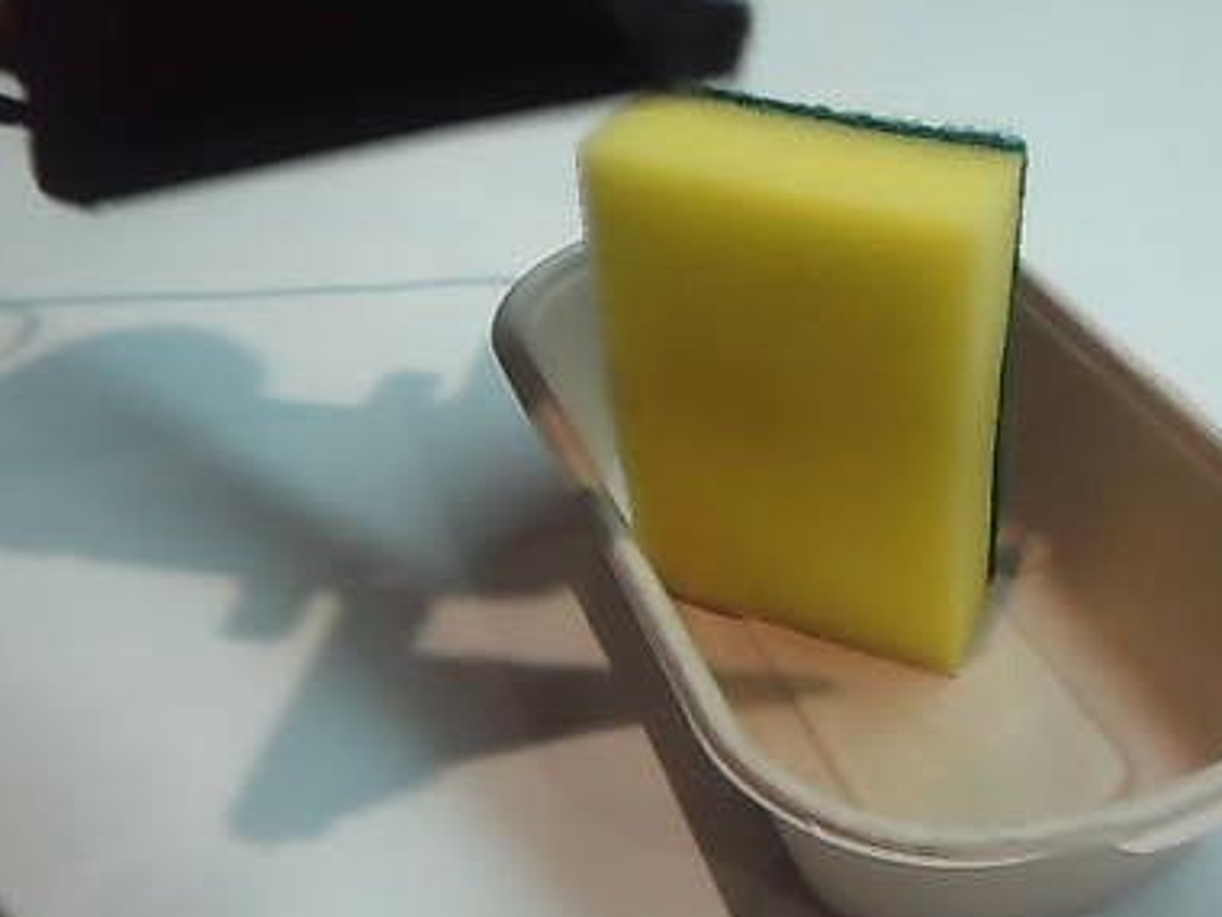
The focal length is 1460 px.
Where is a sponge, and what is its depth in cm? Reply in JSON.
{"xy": [802, 265], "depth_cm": 23.6}
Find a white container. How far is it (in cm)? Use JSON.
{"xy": [1178, 619], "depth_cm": 27.3}
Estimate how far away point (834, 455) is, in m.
0.260
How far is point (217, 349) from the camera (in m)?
0.386
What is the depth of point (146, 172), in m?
0.188
